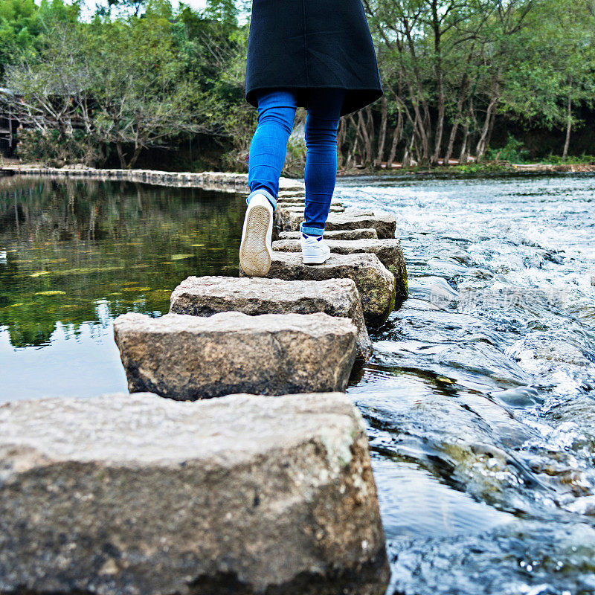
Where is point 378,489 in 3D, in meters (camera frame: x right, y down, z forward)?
(0.16, 0.37, 1.14)

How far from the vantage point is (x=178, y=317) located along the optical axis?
1.51 m

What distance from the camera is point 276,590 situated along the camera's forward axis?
807 mm

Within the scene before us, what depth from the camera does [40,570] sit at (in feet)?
2.60

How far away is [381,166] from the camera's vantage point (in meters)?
25.6

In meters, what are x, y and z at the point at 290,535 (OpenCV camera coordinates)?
(-0.01, 0.33, 0.82)

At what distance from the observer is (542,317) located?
2434mm

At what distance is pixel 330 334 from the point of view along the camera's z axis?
53.1 inches

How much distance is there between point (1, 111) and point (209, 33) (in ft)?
44.4

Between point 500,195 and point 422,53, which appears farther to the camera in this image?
point 422,53

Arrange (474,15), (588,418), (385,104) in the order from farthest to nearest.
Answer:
(385,104), (474,15), (588,418)

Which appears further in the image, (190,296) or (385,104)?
(385,104)

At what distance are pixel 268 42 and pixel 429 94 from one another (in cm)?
2509

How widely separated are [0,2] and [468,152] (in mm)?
46130

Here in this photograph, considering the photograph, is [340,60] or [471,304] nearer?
[340,60]

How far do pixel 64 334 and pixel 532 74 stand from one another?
68.5 ft

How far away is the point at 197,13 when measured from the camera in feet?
91.2

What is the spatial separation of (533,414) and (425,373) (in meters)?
0.34

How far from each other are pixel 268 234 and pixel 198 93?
2403cm

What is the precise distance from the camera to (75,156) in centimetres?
2694

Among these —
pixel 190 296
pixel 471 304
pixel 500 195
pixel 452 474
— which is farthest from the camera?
pixel 500 195

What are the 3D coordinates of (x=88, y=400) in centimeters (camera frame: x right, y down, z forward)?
(-38, 19, 106)

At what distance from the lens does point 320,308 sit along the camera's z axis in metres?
1.74
